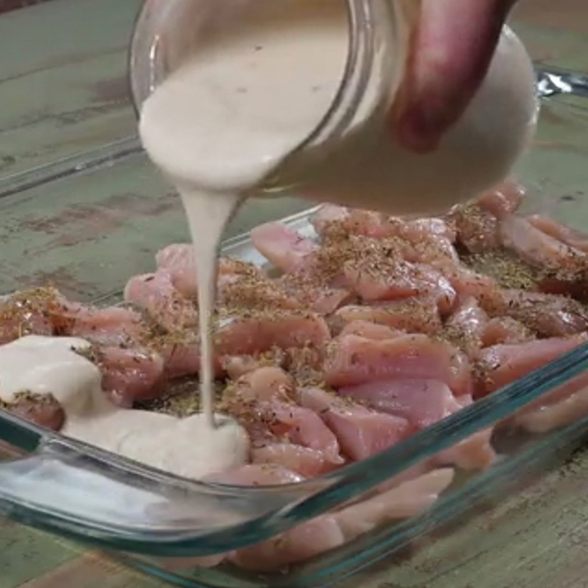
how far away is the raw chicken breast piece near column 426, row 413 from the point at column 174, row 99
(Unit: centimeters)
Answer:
Roughly 13.6 centimeters.
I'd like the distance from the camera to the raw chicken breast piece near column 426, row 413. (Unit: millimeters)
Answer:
Approximately 748 millimeters.
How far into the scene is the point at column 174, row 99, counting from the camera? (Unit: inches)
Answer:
I'd estimate 27.8 inches.
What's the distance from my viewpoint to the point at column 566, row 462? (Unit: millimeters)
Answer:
About 743 millimeters.
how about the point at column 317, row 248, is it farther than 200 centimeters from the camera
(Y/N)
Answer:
N.
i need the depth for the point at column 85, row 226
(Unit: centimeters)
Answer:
Looks like 93.1 centimeters.
